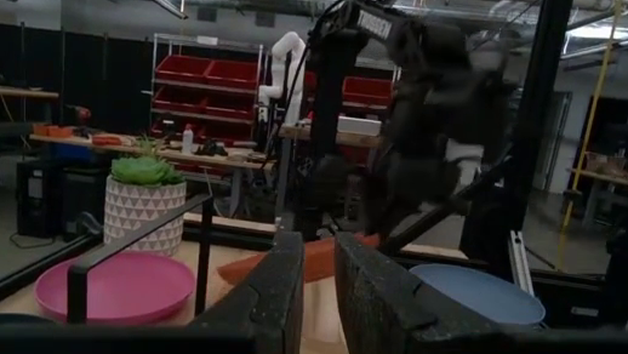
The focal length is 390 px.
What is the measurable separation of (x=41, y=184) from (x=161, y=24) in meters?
2.670

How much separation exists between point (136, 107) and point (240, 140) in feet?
3.433

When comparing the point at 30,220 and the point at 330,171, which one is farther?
the point at 30,220

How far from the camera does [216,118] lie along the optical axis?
3.264 meters

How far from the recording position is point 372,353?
0.249ft

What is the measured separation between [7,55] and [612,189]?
18.831 ft

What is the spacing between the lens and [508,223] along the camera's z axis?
2.462ft

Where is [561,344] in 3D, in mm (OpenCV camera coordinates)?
(22, 15, 36)

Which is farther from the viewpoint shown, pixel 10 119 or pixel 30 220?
pixel 10 119

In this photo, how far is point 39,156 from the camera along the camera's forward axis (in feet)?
8.602

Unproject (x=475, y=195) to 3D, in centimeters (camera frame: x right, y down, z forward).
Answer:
(31.2, 3.7, 78.1)

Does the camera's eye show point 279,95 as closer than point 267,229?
No

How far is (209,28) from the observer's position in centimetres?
446.1

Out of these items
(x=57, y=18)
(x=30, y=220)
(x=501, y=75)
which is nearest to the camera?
(x=501, y=75)

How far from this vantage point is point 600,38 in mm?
4334

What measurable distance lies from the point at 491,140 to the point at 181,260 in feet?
1.672

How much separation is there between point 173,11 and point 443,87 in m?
4.647

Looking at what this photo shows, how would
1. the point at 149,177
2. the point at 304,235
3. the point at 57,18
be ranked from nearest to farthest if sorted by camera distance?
the point at 149,177, the point at 304,235, the point at 57,18

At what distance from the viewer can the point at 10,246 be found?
227.9 centimetres

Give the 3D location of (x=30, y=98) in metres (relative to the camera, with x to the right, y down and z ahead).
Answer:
(-2.311, -0.639, 3.047)

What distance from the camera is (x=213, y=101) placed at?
3333 millimetres

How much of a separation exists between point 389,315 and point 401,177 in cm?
39.5

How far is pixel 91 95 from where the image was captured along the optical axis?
3.395 m
